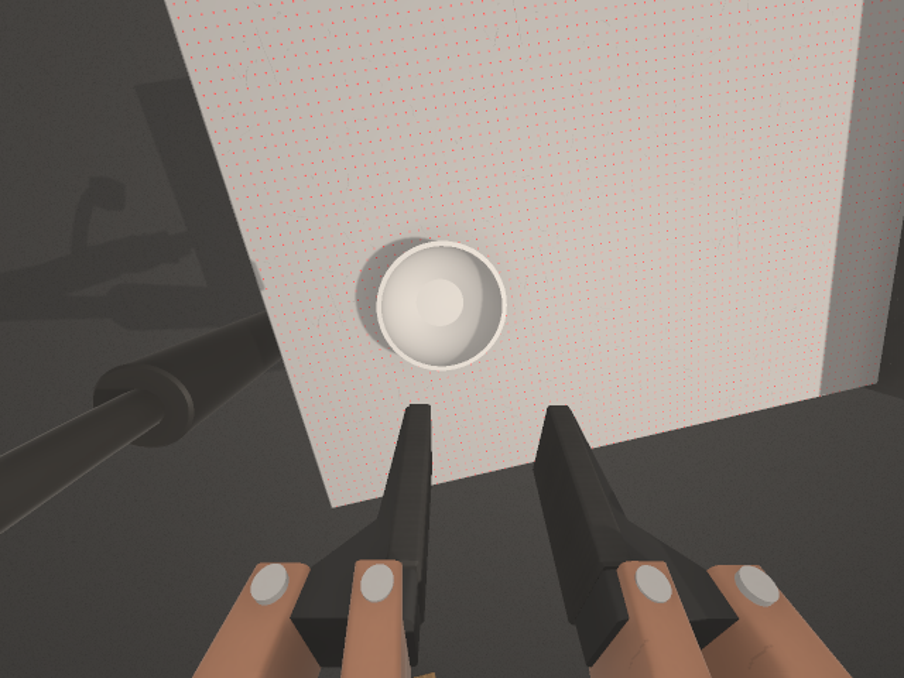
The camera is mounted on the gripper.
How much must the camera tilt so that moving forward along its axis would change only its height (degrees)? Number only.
15
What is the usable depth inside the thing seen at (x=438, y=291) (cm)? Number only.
3.8
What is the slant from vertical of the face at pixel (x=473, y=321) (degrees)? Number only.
53
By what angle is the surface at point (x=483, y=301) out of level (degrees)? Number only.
43
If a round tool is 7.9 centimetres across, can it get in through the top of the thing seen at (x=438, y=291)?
Yes.
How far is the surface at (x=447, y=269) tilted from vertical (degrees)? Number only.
56
